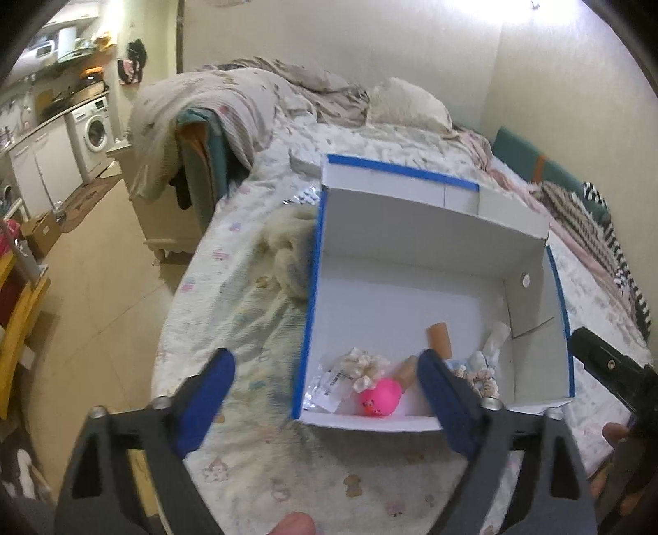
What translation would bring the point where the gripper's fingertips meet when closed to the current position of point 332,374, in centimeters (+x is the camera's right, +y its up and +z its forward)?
(0.7, -7.6, 15.3)

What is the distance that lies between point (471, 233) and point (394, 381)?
21.0 centimetres

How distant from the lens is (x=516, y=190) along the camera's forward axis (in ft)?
2.669

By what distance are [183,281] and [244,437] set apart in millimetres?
244

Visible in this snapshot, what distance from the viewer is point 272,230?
366mm

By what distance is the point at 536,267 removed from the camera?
28.8cm

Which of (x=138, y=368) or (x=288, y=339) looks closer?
(x=288, y=339)

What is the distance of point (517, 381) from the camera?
289mm

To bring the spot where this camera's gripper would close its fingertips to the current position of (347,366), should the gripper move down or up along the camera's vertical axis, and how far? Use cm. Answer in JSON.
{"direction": "down", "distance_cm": 6.0}

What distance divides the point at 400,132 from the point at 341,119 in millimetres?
325

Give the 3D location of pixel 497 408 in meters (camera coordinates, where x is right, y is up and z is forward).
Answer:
(0.056, -0.042, 0.061)

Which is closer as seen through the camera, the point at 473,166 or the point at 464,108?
the point at 473,166

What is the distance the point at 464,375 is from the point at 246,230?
0.397 metres

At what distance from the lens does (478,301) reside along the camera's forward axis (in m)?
0.349

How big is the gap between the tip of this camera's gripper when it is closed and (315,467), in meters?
0.186

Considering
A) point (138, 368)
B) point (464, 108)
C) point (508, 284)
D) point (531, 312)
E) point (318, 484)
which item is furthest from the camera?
point (464, 108)

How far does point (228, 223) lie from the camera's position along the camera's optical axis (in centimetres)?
41.8

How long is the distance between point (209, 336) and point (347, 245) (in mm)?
221

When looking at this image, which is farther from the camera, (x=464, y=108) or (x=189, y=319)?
(x=464, y=108)

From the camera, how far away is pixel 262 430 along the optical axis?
9.30 inches

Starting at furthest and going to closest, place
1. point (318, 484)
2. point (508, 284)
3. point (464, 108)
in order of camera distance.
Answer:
1. point (464, 108)
2. point (508, 284)
3. point (318, 484)

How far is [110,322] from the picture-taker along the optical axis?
76.3cm

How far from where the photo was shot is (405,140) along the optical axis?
853mm

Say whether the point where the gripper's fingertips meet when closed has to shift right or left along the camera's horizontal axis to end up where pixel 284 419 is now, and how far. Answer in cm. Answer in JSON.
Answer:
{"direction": "left", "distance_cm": 4.6}

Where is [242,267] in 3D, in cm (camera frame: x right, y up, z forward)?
(-12.7, 2.0, 36.6)

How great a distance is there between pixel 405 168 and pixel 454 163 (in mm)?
545

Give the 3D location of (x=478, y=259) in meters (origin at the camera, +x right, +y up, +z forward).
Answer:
(0.228, 0.032, 0.331)
